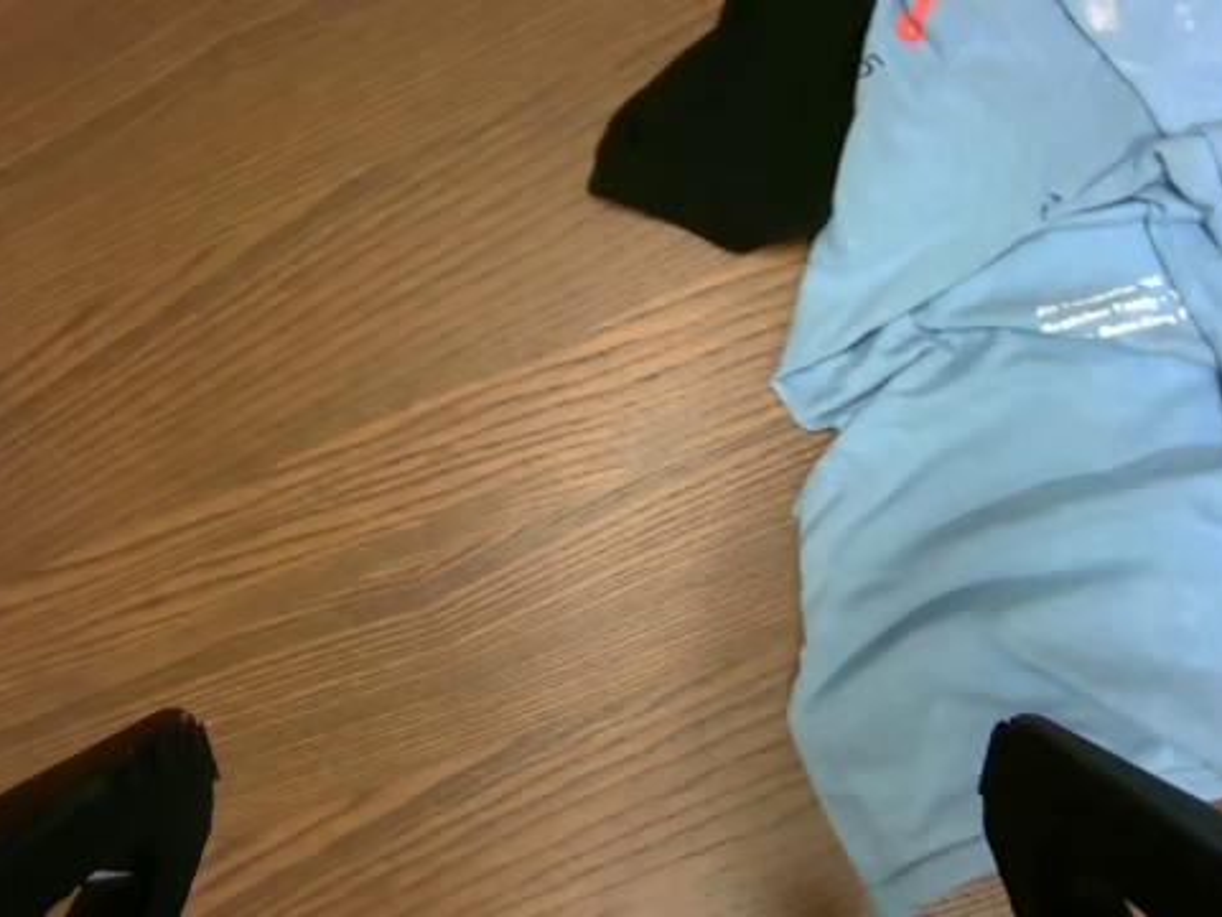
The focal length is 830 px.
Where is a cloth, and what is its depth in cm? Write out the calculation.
Position in the image: (719, 151)
Endpoints: (652, 82), (842, 137)
Apparent size = sqrt((842 - 652)**2 + (137 - 82)**2) = 198 px
Real size ~ 8.9 cm
Depth = focal length * real size / apparent size = 830 * 8.9 / 198 = 37.3 cm
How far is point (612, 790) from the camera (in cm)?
37.3
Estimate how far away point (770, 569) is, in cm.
36.6
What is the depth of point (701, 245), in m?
0.379
